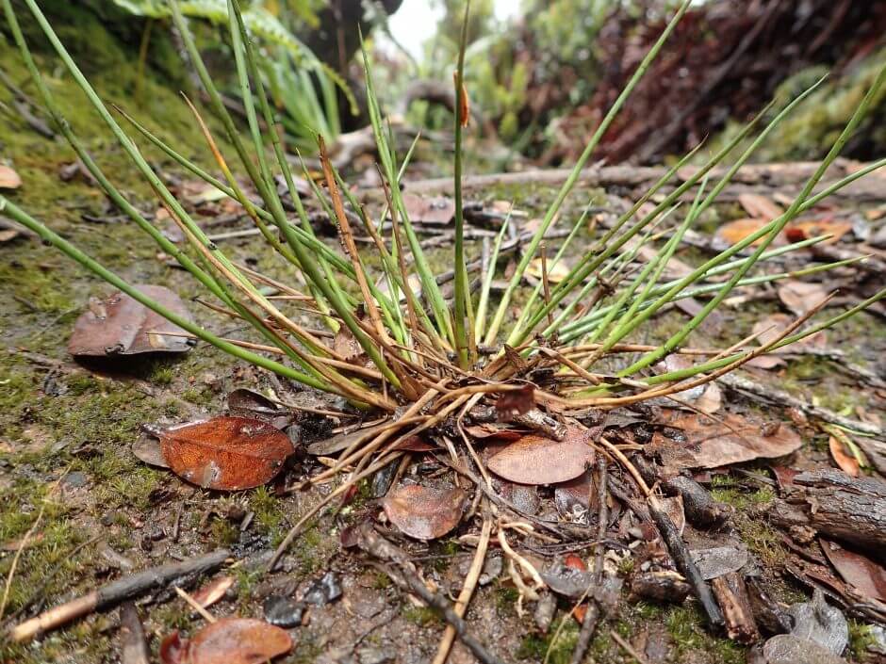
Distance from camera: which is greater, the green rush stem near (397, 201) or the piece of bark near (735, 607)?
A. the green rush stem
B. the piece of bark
A.

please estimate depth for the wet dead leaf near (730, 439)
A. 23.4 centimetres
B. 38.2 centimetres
A.

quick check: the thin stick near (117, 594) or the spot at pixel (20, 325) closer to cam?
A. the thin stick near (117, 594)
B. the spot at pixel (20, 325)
A.

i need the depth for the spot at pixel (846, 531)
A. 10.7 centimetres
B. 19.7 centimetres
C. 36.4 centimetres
B.

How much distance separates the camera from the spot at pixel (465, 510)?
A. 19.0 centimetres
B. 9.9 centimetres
A.

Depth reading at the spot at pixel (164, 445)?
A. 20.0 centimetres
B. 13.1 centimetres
A.

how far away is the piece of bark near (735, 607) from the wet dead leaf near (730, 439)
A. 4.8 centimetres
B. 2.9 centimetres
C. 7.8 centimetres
C.

